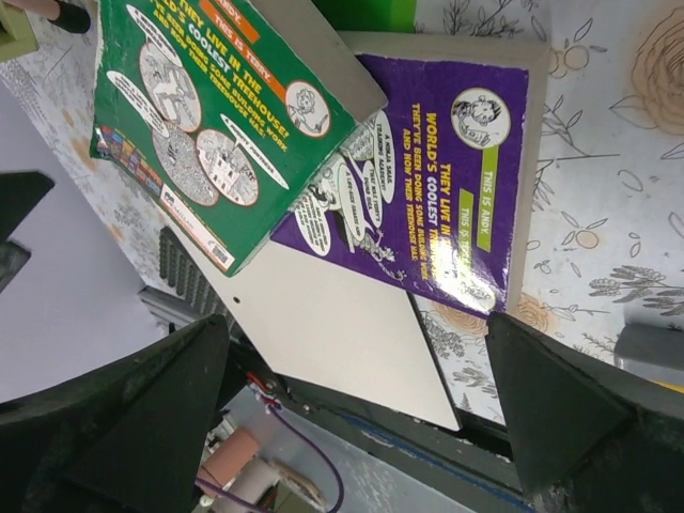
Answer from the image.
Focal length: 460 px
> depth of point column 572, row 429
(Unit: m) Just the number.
0.084
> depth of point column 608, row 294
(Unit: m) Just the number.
0.203
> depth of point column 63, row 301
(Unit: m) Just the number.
0.766
